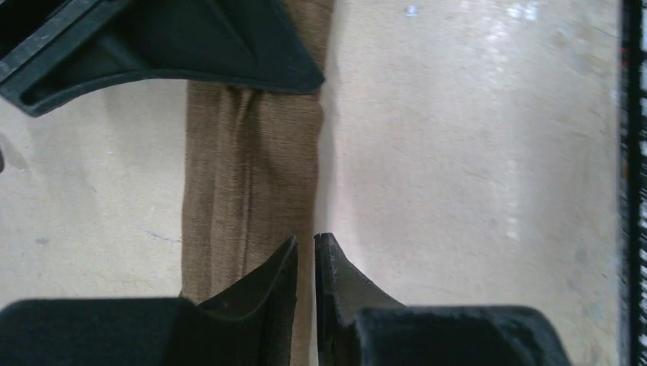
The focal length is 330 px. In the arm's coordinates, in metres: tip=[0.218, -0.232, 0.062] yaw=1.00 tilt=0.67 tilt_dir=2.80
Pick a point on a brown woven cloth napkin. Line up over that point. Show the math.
Brown woven cloth napkin: at (252, 127)
Spot straight below the gripper: (330, 212)
Offset right in the picture ~ -0.042 m
Offset up in the picture ~ 0.050 m
Picture right, in the arm's axes = (cos(yaw), sin(yaw)) = (cos(1.00), sin(1.00)) = (0.540, 0.841)
Picture up, in the arm's axes = (-sin(yaw), cos(yaw)) = (-0.841, 0.540)
Move = offset right * picture right + offset up * picture up = -0.042 * (0.540, 0.841) + 0.050 * (-0.841, 0.540) = (-0.065, -0.008) m
Target = tip + move = (0.218, -0.232) + (-0.065, -0.008) = (0.153, -0.240) m
Length of the move = sqrt((-0.065)**2 + (-0.008)**2) = 0.065 m
Already lined up (within 0.02 m)? 0.065 >= 0.02, so no
